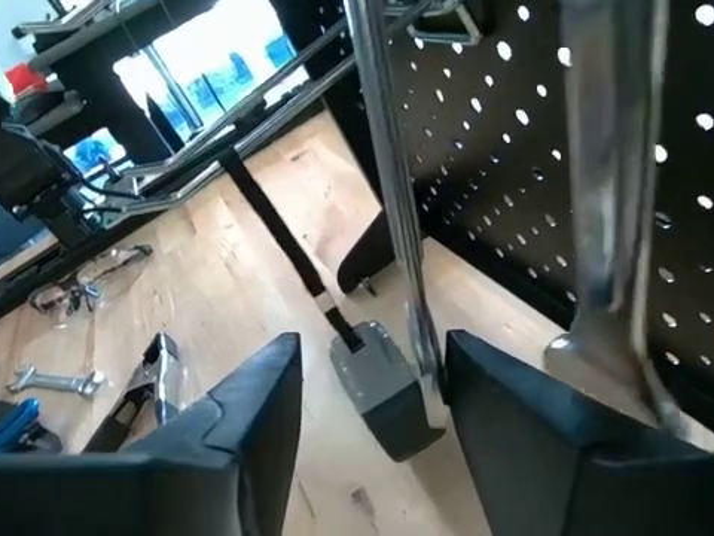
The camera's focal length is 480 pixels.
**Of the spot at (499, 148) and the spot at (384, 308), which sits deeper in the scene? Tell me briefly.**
The spot at (384, 308), it's more distant.

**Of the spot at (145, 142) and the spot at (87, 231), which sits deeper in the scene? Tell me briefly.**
The spot at (145, 142), it's more distant.

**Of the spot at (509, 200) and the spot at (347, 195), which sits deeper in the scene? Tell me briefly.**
The spot at (347, 195), it's more distant.

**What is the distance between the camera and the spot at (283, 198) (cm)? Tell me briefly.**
Looks like 50.3 cm.

